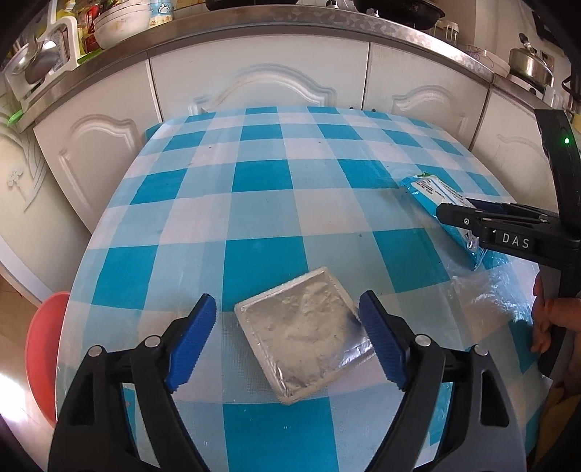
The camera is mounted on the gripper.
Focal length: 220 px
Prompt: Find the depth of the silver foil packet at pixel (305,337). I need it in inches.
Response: 4.4 in.

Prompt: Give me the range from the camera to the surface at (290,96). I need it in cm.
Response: 36.3 cm.

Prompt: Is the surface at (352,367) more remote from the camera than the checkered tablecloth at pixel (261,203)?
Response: No.

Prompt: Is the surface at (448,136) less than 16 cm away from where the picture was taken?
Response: No.

